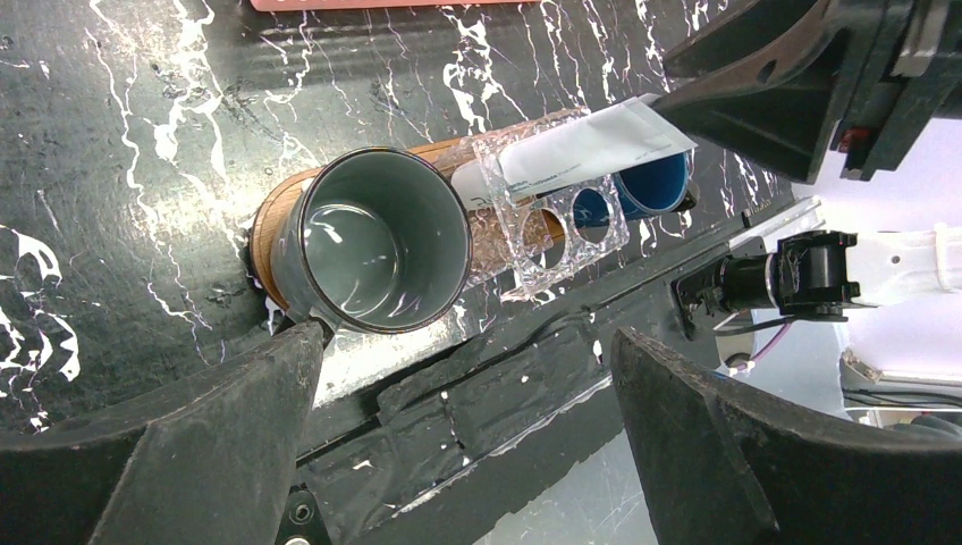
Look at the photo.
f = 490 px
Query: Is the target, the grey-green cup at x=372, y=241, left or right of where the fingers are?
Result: left
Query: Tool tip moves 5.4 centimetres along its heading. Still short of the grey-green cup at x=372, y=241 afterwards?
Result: Yes.
